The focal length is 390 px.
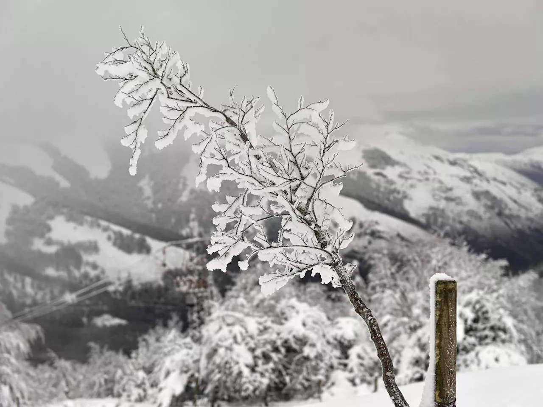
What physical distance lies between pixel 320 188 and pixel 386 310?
60.9 ft

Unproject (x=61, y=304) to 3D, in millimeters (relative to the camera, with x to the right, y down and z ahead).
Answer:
(-38889, 18757, 71500)

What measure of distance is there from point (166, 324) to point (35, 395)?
45.0m

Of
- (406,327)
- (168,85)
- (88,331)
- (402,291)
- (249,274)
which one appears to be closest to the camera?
(168,85)

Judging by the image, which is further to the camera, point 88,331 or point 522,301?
point 88,331

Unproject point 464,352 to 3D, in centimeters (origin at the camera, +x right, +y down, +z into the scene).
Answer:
(575, 443, 1147)

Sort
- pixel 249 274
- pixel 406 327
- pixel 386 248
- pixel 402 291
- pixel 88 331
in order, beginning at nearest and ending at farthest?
pixel 406 327 < pixel 402 291 < pixel 249 274 < pixel 386 248 < pixel 88 331

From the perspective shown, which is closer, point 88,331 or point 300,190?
point 300,190

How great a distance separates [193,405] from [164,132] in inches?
617

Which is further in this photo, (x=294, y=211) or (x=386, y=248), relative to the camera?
(x=386, y=248)

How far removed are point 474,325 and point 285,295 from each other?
1320 centimetres

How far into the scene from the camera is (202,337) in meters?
16.3

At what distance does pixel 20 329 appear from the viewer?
555 inches

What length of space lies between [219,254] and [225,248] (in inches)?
2.6

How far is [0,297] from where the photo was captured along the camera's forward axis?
74188mm

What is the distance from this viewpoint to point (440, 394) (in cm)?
179

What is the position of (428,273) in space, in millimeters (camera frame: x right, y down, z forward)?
(7849, 3494, 19312)

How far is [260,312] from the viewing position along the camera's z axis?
56.3 ft

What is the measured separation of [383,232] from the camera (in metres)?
66.8

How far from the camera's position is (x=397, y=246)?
3722cm

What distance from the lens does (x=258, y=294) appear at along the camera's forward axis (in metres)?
18.1

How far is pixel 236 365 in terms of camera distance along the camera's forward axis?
13.7 metres

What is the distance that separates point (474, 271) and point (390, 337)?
19.7 feet
